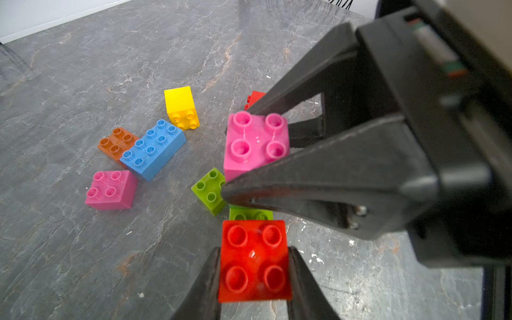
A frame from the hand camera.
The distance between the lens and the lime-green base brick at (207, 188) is 17.8 centimetres.
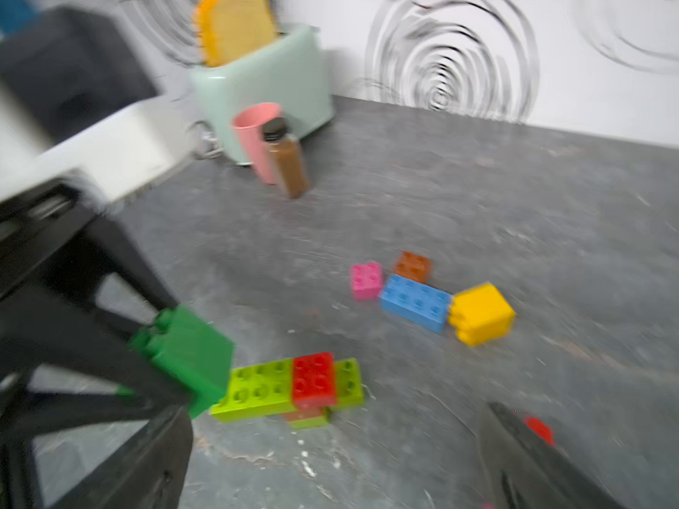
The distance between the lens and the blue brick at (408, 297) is 29.9 centimetres.
